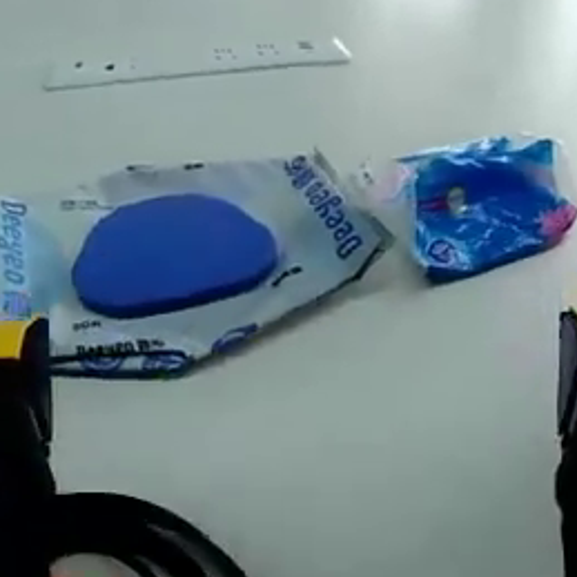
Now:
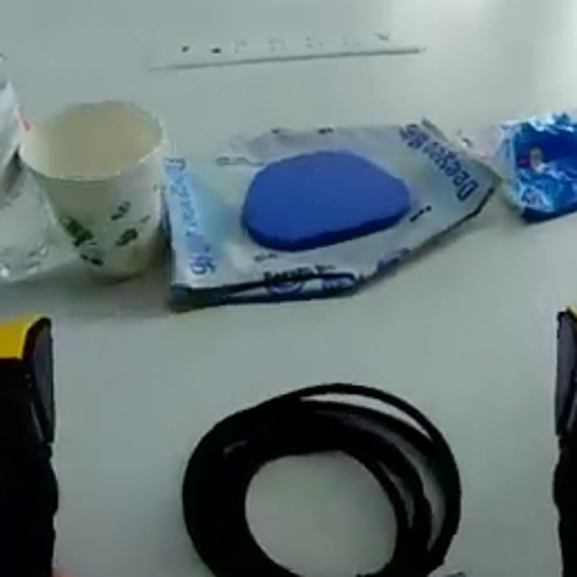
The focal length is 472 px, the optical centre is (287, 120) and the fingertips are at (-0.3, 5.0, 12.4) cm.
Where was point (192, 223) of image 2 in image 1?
[17, 281]
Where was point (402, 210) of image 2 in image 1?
[263, 271]
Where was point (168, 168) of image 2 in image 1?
[4, 215]
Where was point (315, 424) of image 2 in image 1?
[108, 527]
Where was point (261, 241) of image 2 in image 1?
[90, 305]
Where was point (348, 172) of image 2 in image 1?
[207, 220]
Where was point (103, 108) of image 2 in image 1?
out of view
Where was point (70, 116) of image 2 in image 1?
out of view
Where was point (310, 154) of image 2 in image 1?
[168, 197]
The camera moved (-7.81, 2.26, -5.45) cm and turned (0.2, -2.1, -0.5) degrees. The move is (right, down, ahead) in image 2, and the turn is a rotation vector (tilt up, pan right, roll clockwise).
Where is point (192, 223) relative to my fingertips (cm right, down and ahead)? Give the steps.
Same point in image 1: (17, 281)
Lens distortion: too large to triangulate
Depth: about 26.6 cm
Right of the camera: about -5.5 cm
Down from the camera: about 6.0 cm
Offset = (right, down, depth) - fingertips = (-5.5, 6.0, 26.6) - (-0.3, 5.0, 12.4) = (-5.2, 1.0, 14.2) cm
If I closed now, would that point be between the fingertips? no
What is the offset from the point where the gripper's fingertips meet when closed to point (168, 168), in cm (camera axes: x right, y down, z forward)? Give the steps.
Same point in image 1: (4, 215)
Lens distortion: too large to triangulate
Depth: about 29.2 cm
Right of the camera: about -7.6 cm
Down from the camera: about 3.0 cm
Offset = (right, down, depth) - fingertips = (-7.6, 3.0, 29.2) - (-0.3, 5.0, 12.4) = (-7.3, -2.0, 16.8) cm
If I closed now, would that point be between the fingertips? no
